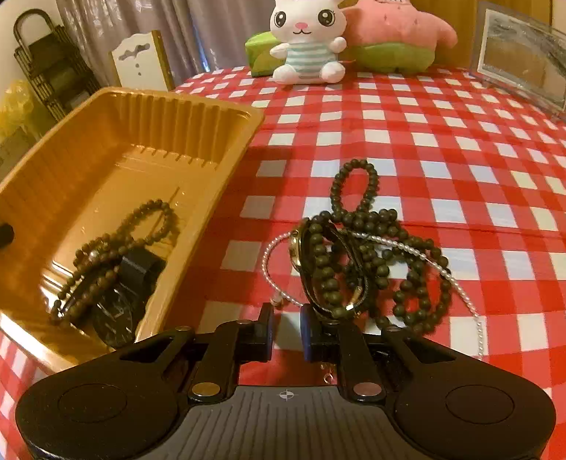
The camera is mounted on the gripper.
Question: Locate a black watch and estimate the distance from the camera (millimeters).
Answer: (121, 295), 160mm

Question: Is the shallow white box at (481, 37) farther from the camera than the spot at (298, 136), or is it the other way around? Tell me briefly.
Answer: I can't tell, because I don't see any shallow white box.

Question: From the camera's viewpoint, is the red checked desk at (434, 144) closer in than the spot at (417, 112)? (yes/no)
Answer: yes

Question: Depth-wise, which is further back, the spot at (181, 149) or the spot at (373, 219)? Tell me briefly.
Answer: The spot at (181, 149), by depth.

